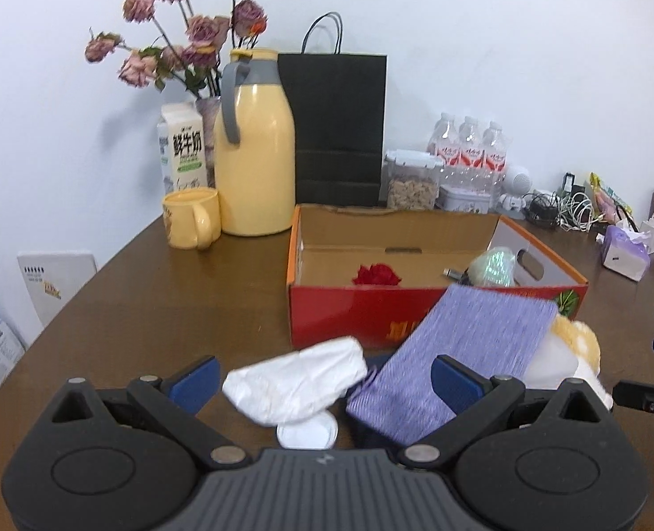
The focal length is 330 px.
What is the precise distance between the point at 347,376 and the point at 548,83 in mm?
882

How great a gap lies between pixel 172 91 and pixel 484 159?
74.6 centimetres

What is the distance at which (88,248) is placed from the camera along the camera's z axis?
0.817m

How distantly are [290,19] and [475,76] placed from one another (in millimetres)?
441

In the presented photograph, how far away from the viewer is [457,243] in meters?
0.499

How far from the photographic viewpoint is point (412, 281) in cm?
42.1

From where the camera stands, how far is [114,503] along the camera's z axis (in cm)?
3.6

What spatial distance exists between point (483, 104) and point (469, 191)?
0.775ft

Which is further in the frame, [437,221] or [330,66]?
[330,66]

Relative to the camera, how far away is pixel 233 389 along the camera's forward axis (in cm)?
23.2

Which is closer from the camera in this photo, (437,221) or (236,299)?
(236,299)

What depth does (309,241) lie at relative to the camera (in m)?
0.487

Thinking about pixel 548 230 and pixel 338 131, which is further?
pixel 548 230

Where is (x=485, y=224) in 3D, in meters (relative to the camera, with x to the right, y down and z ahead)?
(0.252, -0.068, 0.486)

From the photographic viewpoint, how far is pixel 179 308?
13.82 inches

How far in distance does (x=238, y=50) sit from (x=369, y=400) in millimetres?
481

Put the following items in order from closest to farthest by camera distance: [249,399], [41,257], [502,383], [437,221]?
[502,383] → [249,399] → [437,221] → [41,257]

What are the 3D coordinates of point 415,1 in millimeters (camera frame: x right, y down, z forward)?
(200, -603, 555)

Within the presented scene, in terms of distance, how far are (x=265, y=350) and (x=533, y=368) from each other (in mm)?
227

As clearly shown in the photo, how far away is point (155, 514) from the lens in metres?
0.037

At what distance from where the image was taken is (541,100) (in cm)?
64.4

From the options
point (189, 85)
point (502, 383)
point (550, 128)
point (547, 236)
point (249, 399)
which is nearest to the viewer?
point (502, 383)

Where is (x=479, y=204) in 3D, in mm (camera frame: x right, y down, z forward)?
(323, -132, 644)
